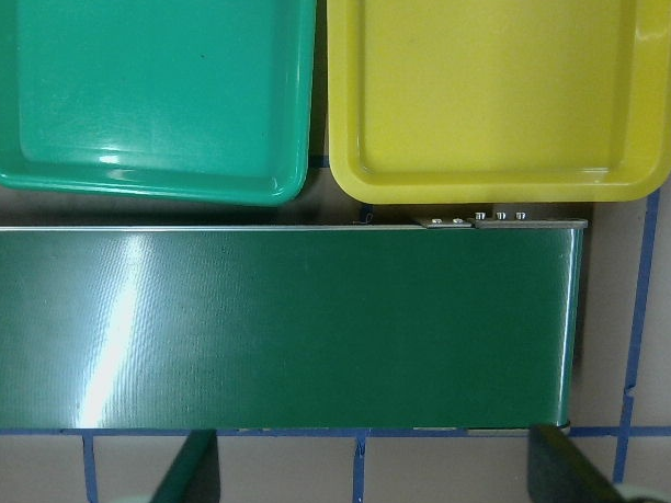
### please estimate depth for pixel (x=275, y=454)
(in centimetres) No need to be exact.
46 cm

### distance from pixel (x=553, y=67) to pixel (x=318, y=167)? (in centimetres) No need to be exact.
20 cm

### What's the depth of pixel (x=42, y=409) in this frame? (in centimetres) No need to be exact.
38 cm

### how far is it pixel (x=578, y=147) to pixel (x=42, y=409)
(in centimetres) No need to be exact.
46 cm

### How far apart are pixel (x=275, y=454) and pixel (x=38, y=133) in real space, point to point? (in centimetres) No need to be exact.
34 cm

